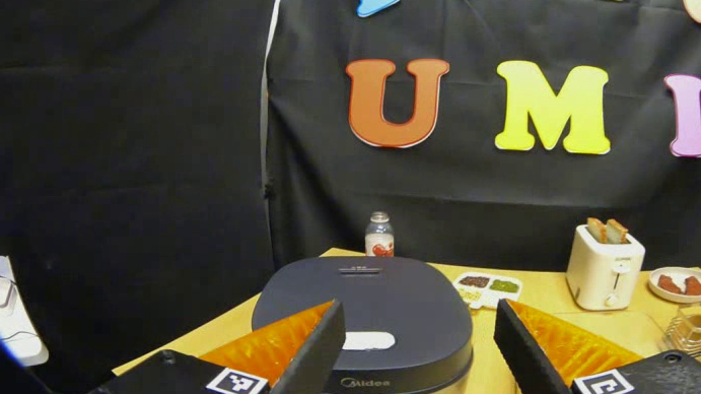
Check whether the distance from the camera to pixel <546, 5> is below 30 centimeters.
no
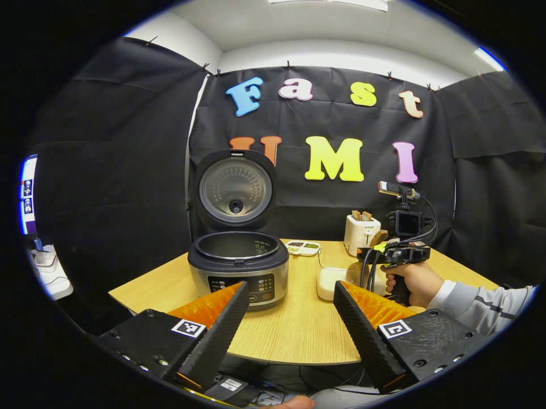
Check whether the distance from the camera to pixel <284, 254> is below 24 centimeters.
no
